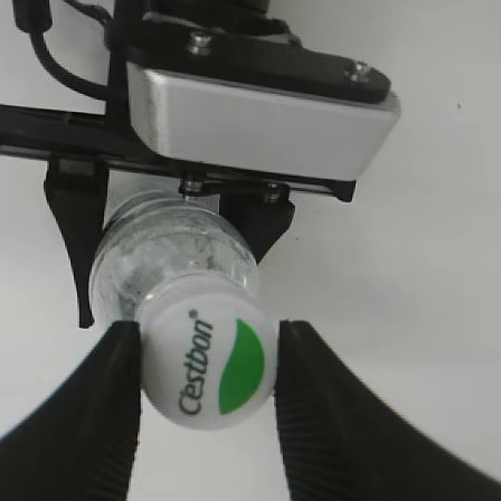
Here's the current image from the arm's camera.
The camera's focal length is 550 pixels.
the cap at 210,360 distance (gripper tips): 18 mm
